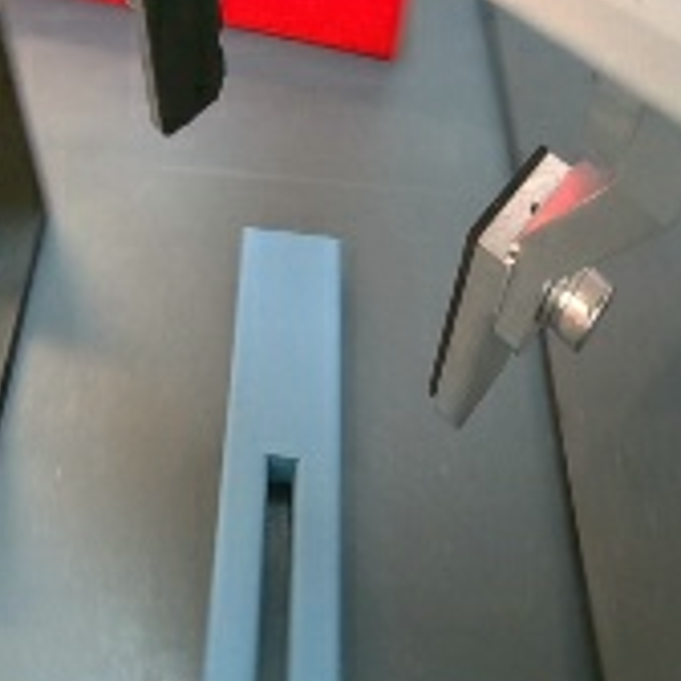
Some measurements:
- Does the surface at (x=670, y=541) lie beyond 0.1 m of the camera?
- Yep
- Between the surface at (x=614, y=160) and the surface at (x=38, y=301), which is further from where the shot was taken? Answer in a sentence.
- In this photo, of the surface at (x=38, y=301) and the surface at (x=614, y=160), the more distant one is the surface at (x=38, y=301).
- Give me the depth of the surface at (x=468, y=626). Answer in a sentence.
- The distance between the lens and the surface at (x=468, y=626) is 0.21 m.
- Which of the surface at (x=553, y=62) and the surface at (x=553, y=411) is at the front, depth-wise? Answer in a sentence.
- The surface at (x=553, y=62) and the surface at (x=553, y=411) differ in depth, and the closer of them is the surface at (x=553, y=411).
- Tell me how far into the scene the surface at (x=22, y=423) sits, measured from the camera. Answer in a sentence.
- The surface at (x=22, y=423) sits 0.22 m from the camera.
